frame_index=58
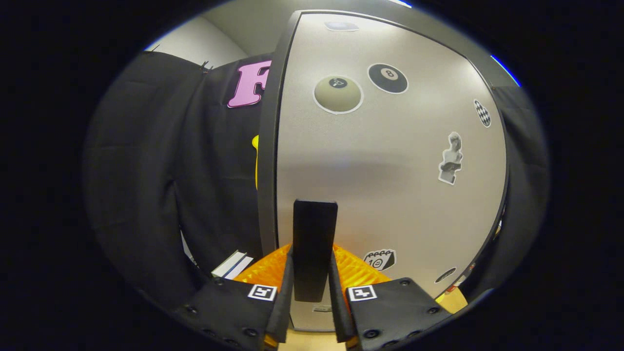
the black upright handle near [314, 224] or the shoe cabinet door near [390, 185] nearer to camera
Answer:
black upright handle
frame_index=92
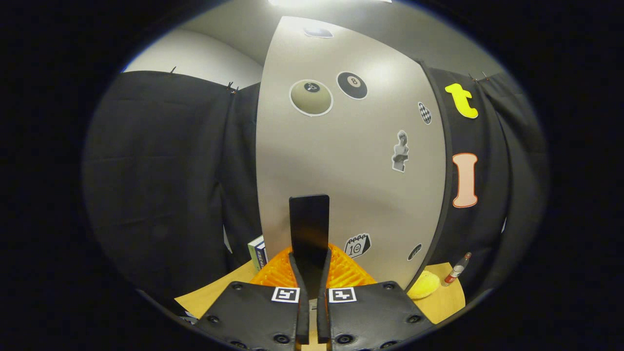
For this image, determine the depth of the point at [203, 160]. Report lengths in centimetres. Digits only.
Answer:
82.6
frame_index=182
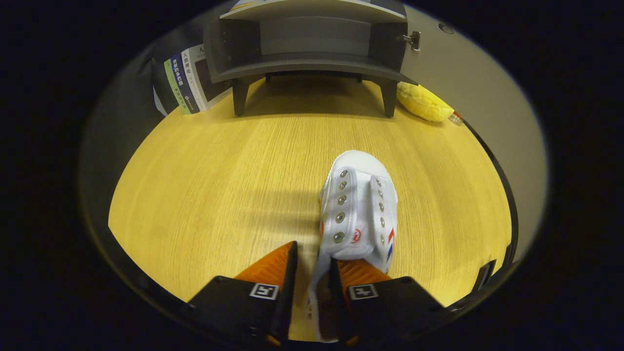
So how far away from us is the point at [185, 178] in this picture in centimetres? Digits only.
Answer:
20.6
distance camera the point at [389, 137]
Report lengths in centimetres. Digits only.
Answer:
23.5
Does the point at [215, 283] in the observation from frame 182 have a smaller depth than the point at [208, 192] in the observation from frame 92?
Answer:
yes
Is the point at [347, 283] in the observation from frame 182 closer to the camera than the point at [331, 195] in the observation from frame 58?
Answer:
yes
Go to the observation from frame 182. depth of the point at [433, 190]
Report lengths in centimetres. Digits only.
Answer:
17.7
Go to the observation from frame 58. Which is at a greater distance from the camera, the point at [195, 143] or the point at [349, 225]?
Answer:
point at [195, 143]
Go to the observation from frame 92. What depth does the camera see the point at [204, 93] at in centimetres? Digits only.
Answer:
76.5
